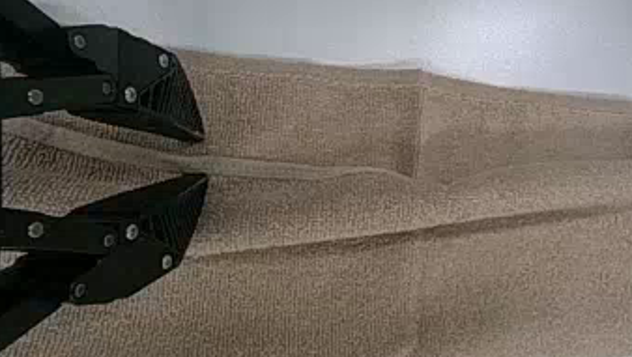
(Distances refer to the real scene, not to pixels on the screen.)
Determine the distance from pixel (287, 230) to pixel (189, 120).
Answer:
approximately 7.4 centimetres
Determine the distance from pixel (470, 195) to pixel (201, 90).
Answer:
approximately 16.1 centimetres
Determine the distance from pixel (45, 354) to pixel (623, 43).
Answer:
approximately 39.6 centimetres
